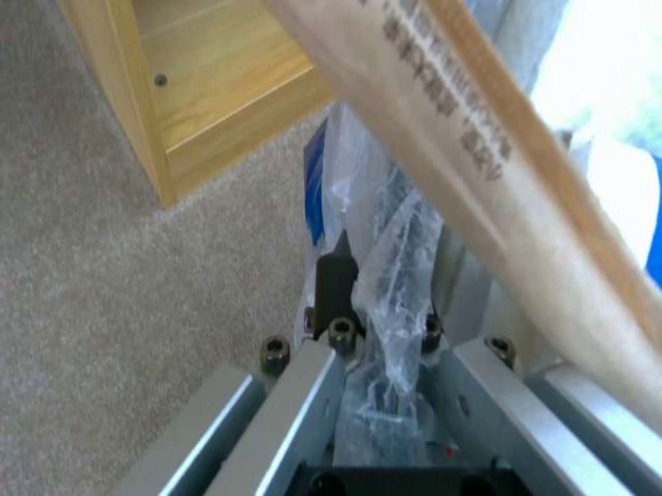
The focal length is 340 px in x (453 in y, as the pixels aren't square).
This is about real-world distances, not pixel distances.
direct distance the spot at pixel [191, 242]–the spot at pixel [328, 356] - 15 inches
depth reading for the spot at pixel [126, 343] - 15 inches
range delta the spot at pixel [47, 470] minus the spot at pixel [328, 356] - 10 inches
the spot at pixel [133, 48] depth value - 11 inches
